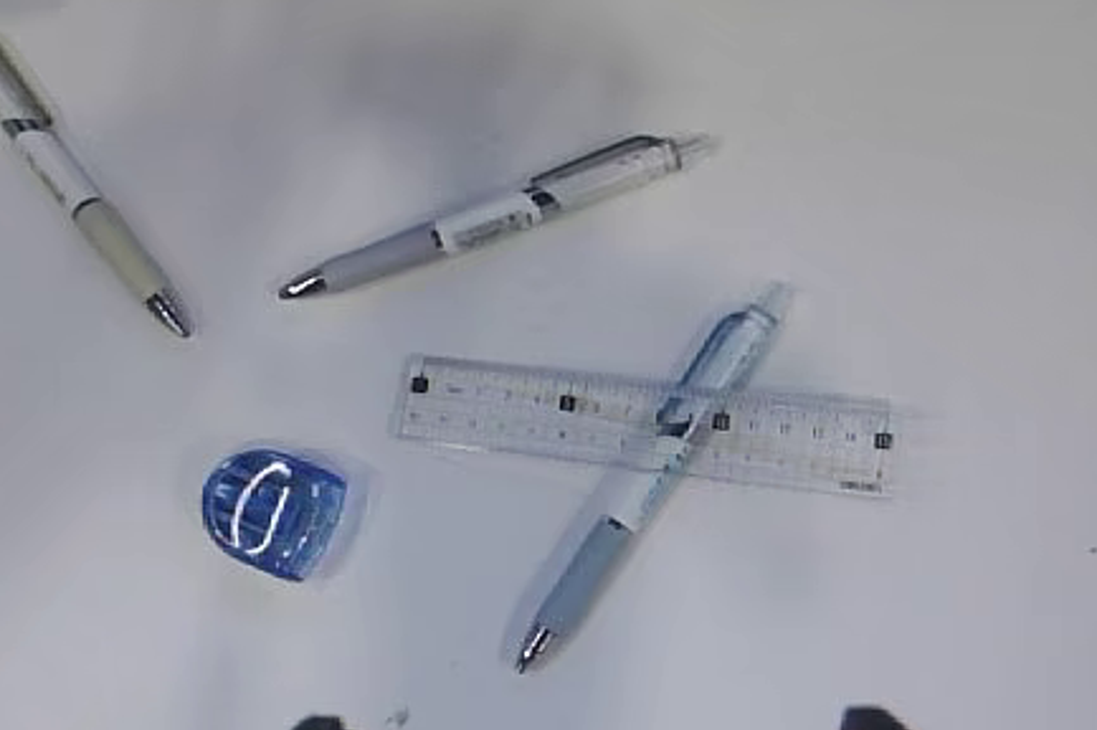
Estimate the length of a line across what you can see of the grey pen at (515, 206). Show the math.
Actual size ~ 14.9 cm
Endpoints: (280, 295), (704, 136)
Size in pixels = sqrt((704 - 280)**2 + (295 - 136)**2) = 453 px
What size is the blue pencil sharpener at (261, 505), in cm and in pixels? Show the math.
Actual size ~ 4.3 cm
Endpoints: (205, 482), (336, 536)
Size in pixels = sqrt((336 - 205)**2 + (536 - 482)**2) = 142 px
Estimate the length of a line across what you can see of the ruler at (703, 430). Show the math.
Actual size ~ 15.9 cm
Endpoints: (399, 398), (893, 450)
Size in pixels = sqrt((893 - 399)**2 + (450 - 398)**2) = 497 px
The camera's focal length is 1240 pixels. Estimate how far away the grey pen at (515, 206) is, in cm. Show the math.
Depth = focal length * actual size / size in pixels = 1240 * 14.9 / 453 = 40.8 cm
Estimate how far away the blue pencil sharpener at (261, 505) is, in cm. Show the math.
Depth = focal length * actual size / size in pixels = 1240 * 4.3 / 142 = 37.5 cm
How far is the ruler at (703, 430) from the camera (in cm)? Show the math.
Depth = focal length * actual size / size in pixels = 1240 * 15.9 / 497 = 39.7 cm
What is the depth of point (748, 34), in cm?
41.8
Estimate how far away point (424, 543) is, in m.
0.398
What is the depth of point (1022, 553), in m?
0.390
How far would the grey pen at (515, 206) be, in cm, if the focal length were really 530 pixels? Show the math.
Depth = focal length * actual size / size in pixels = 530 * 14.9 / 453 = 17.4 cm
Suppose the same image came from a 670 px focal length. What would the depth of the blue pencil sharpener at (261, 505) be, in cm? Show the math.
Depth = focal length * actual size / size in pixels = 670 * 4.3 / 142 = 20.3 cm
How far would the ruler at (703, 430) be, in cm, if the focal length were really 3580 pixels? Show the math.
Depth = focal length * actual size / size in pixels = 3580 * 15.9 / 497 = 114.5 cm
